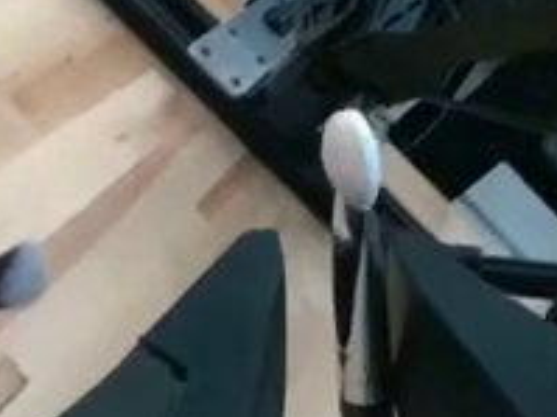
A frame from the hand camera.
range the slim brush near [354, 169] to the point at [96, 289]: 37.2cm
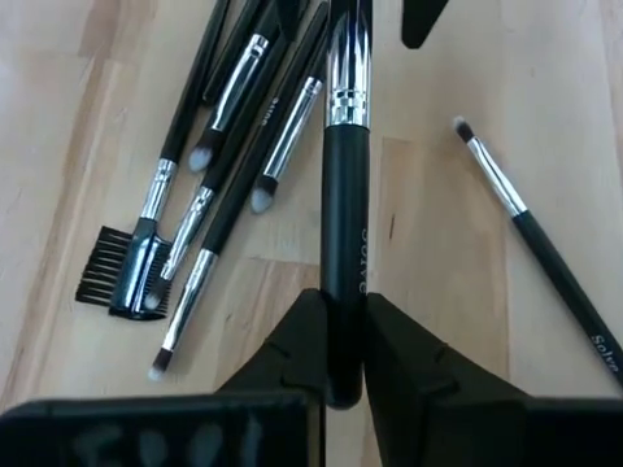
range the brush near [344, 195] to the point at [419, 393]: 5.3cm
